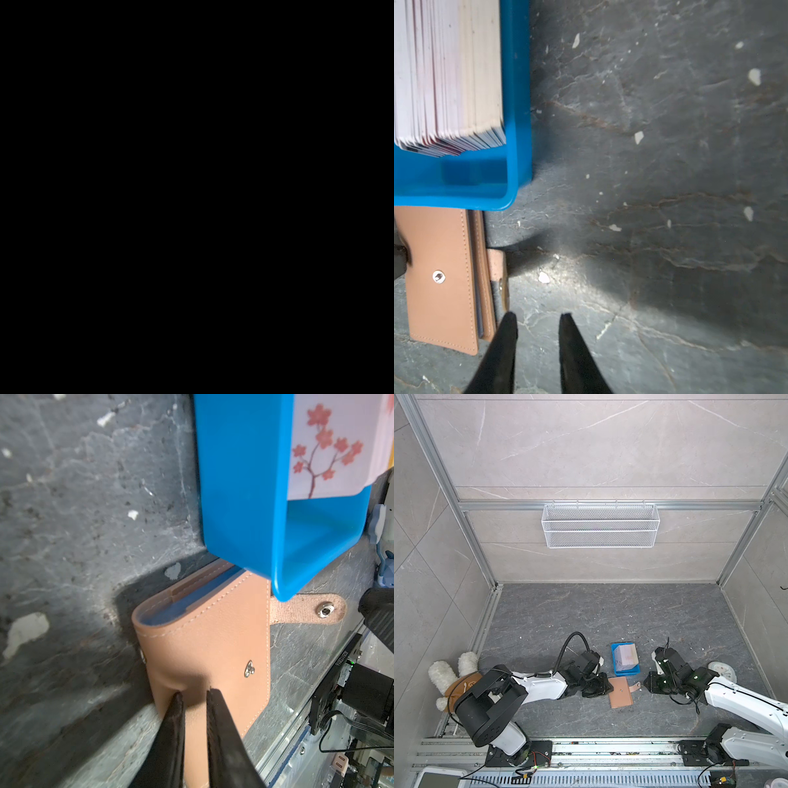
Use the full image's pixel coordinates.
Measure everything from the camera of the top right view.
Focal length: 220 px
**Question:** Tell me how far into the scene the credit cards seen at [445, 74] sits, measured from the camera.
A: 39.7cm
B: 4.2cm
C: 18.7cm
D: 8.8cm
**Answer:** D

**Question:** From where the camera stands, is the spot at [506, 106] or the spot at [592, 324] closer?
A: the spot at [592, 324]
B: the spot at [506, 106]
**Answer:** B

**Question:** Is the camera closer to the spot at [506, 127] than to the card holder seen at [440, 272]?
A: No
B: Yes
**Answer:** B

